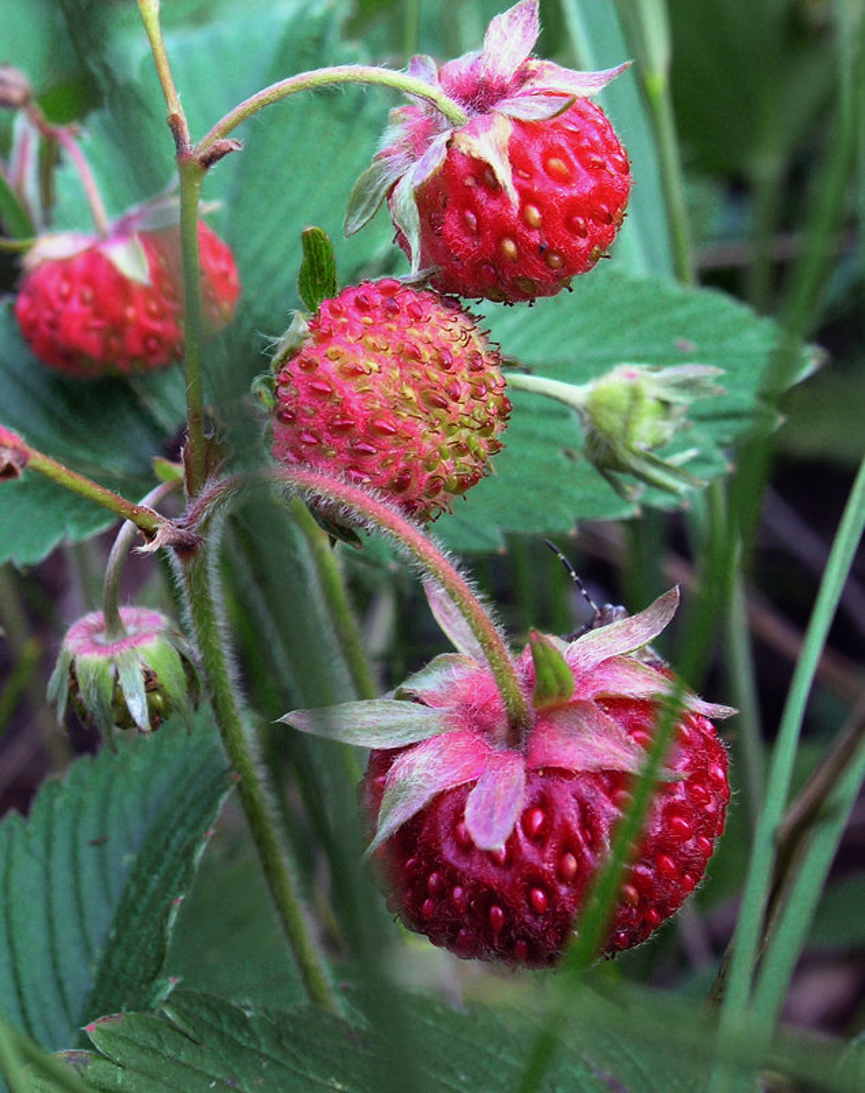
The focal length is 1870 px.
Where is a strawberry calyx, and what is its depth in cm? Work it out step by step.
Pixel: (478, 723)
Edges: (281, 719), (666, 674)
Size in the image = √((666 − 281)² + (719 − 674)²) = 388 px
Actual size ≈ 1.6 cm
Depth = focal length × actual size / size in the image = 1870 × 1.6 / 388 = 7.7 cm
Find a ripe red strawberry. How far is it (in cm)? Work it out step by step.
Pixel: (535, 794)
Edges: (375, 827), (723, 753)
Size in the image = √((723 − 375)² + (827 − 753)²) = 356 px
Actual size ≈ 1.4 cm
Depth = focal length × actual size / size in the image = 1870 × 1.4 / 356 = 7.4 cm
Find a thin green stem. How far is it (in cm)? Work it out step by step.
Pixel: (250, 777)
Edges: (184, 560), (324, 1006)
Size in the image = √((324 − 184)² + (1006 − 560)²) = 467 px
Actual size ≈ 2.0 cm
Depth = focal length × actual size / size in the image = 1870 × 2.0 / 467 = 8.0 cm
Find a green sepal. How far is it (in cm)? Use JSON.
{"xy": [374, 722], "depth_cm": 7.5}
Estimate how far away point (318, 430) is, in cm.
7.7
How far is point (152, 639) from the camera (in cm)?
8.1
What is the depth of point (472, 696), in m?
0.08
